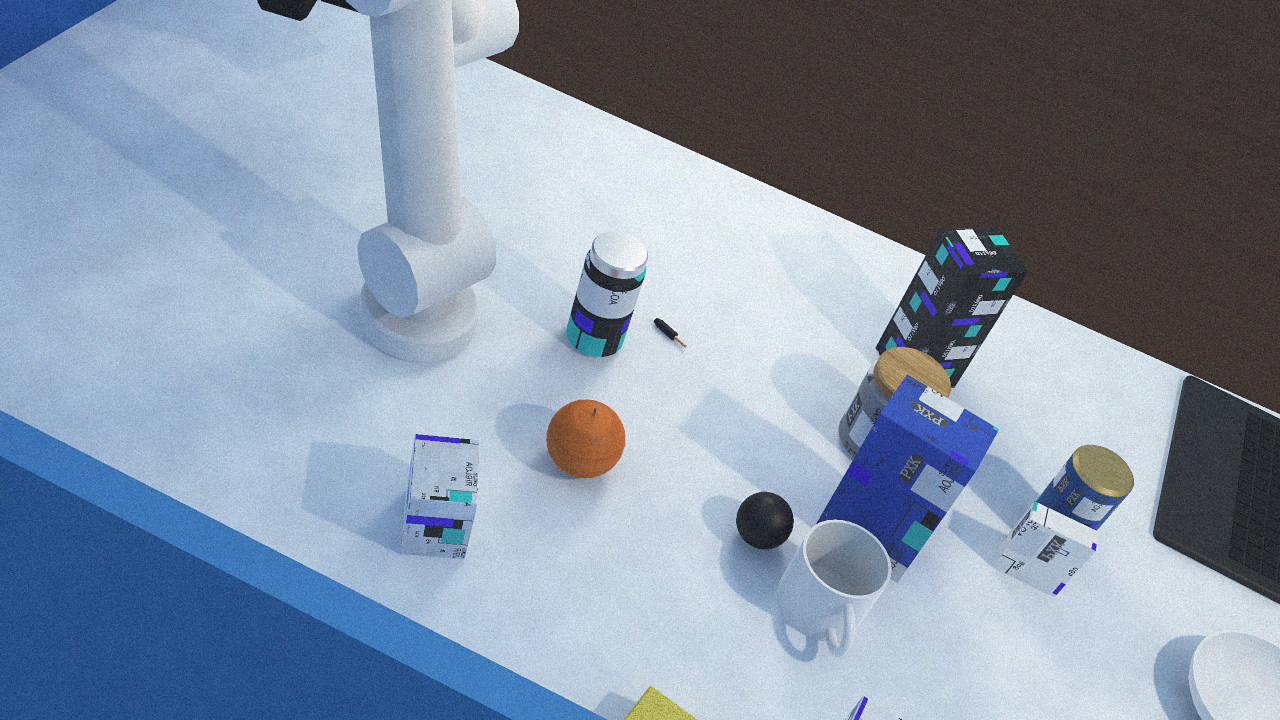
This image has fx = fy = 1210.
Prompt: Estimate the distance from the camera to the jar near column 607, row 294. Round it.
Response: 4 ft

Prompt: From the camera, how far is the box near column 440, row 496? Round it.
Response: 3 ft

Prompt: How far is the spot at pixel column 763, row 609 from me, looking through this camera? Round it.
Response: 4 ft

Prompt: Depth reading at the spot at pixel column 827, row 488? Round it.
Response: 4 ft

Prompt: What's the depth to the ball near column 764, row 520? Round it.
Response: 4 ft

Prompt: Calculate the distance from the jar near column 607, row 294 to the ball near column 764, row 520. Round it.
Response: 1 ft

Prompt: I need to know if the can near column 1089, row 486 is closer than 5 ft to the camera. Return a boolean.
Response: true

Prompt: Determine whether the spot at pixel column 359, row 312 is positioned at a distance of less than 10 ft from the camera. Return a boolean.
Response: true

